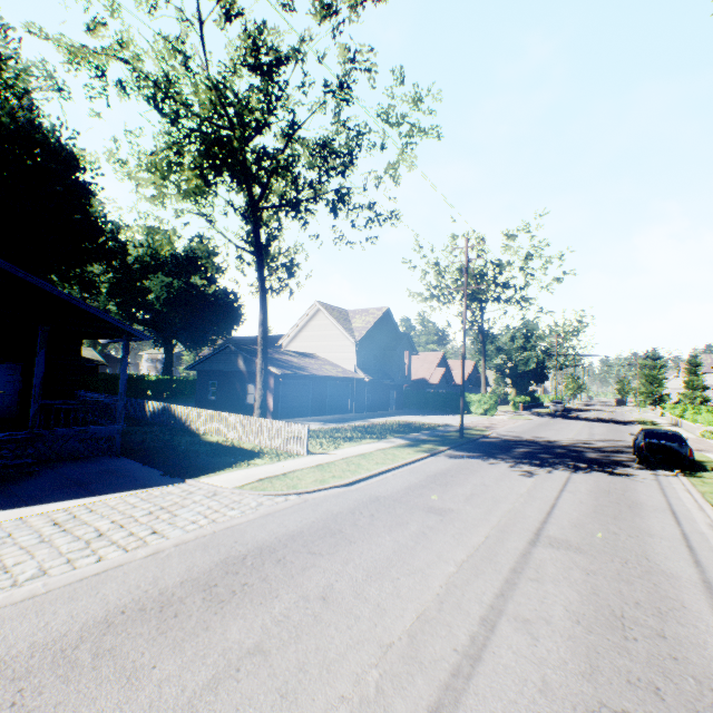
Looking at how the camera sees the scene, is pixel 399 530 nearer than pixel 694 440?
Yes

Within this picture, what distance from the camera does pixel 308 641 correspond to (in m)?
4.39

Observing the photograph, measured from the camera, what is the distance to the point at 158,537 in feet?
22.5

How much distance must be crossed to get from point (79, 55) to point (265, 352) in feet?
45.7

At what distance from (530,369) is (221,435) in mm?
52569

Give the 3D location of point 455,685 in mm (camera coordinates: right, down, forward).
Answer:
(1062, 3546, 3840)

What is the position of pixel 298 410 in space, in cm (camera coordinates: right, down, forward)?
(-463, 428, 2823)

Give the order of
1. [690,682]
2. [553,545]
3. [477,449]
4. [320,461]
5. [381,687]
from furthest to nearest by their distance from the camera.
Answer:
[477,449]
[320,461]
[553,545]
[690,682]
[381,687]

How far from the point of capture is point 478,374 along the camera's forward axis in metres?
65.4

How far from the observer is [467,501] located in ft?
32.7

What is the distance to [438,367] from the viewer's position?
168ft

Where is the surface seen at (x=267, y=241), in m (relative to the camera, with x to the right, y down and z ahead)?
(-5.57, -7.25, 22.41)

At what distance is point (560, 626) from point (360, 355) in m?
30.6

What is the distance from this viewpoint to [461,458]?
15.9m

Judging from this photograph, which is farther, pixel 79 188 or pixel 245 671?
pixel 79 188

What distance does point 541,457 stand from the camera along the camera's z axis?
1695cm

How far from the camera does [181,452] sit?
46.8ft

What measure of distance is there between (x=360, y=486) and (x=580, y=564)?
19.5ft

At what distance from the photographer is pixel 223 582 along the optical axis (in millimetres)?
5523

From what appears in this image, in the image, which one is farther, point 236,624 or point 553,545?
point 553,545

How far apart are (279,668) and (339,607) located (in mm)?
1266

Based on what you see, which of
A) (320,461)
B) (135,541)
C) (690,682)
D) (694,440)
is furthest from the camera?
(694,440)

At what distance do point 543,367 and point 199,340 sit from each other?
54125 millimetres
